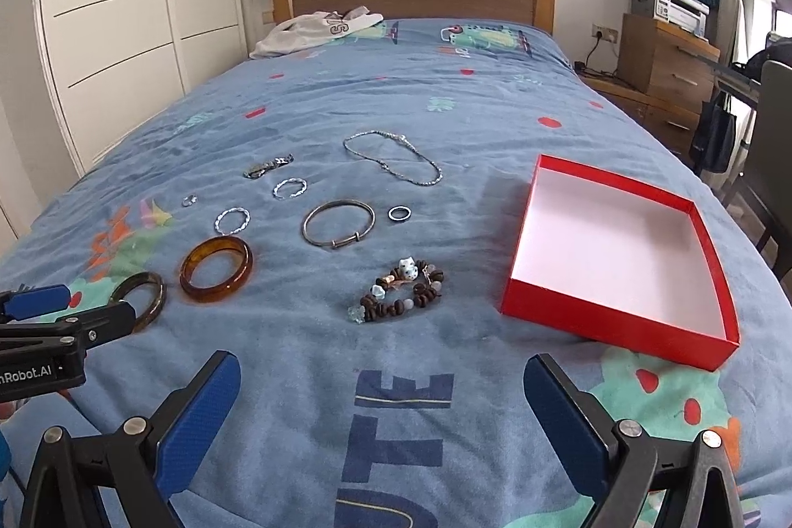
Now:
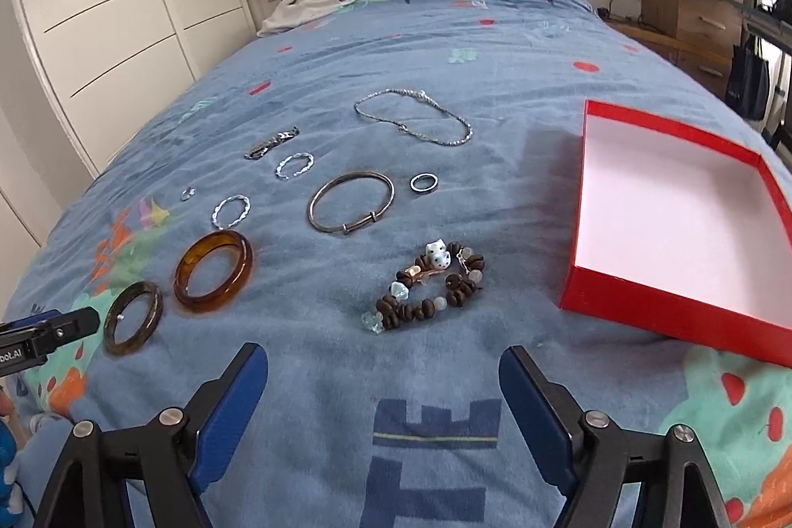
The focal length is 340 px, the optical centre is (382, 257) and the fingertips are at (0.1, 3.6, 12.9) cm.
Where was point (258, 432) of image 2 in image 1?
[259, 395]
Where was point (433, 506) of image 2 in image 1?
[402, 454]
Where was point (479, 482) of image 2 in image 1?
[437, 435]
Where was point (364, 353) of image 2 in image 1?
[349, 337]
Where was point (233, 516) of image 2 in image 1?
[230, 470]
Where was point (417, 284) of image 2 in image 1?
[391, 289]
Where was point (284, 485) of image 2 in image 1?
[278, 441]
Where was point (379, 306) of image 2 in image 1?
[363, 302]
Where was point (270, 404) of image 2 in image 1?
[270, 373]
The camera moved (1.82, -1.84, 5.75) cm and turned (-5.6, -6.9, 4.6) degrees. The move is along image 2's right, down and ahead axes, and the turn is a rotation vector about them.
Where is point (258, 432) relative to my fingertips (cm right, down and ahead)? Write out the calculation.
In image 1: (259, 395)
Lens distortion: too large to triangulate
Estimated depth ~ 15.8 cm
Right of the camera ~ -6.7 cm
Down from the camera ~ 9.5 cm
Offset = (right, down, depth) - fingertips = (-6.7, 9.5, 15.8) - (0.1, 3.6, 12.9) = (-6.8, 5.9, 2.9) cm
Between the fingers? no
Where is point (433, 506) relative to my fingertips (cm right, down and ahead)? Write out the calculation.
In image 1: (402, 454)
Lens distortion: too large to triangulate
Estimated depth ~ 12.2 cm
Right of the camera ~ 2.3 cm
Down from the camera ~ 11.3 cm
Offset = (right, down, depth) - fingertips = (2.3, 11.3, 12.2) - (0.1, 3.6, 12.9) = (2.2, 7.7, -0.7) cm
Between the fingers? no
